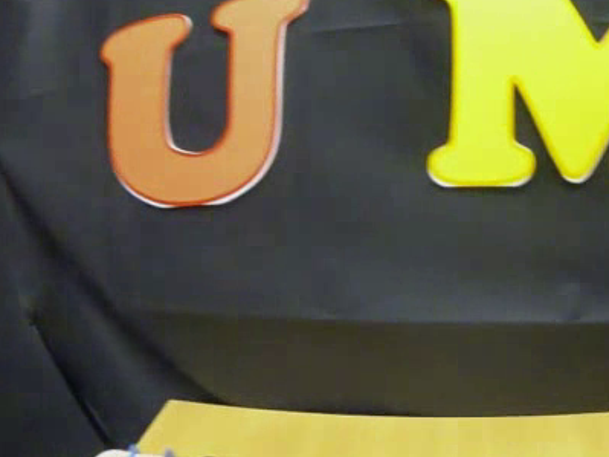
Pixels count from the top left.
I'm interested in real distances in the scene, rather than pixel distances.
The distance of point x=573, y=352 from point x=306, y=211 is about 36.0 cm.
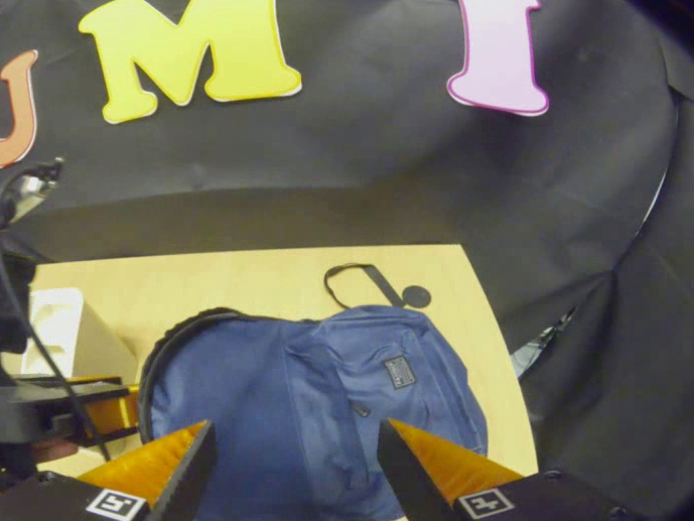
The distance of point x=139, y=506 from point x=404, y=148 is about 60.0 cm.
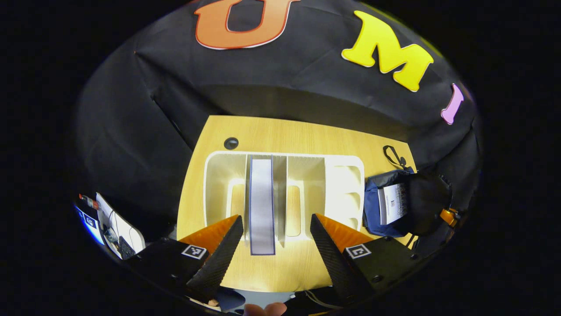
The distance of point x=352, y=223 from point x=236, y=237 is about 25.2 cm.
